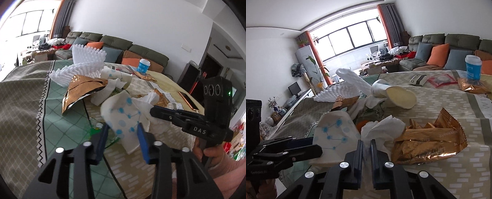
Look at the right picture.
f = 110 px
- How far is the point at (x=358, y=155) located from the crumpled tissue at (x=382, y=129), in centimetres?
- Straight line: 4.2cm.
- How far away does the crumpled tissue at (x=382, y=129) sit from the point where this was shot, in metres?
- The crumpled tissue at (x=382, y=129) sits about 0.117m away.
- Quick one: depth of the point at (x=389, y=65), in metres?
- 2.352m or so.
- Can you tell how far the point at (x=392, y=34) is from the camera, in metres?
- About 3.212m from the camera.
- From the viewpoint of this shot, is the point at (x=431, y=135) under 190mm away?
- Yes
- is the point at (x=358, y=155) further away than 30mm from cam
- Yes
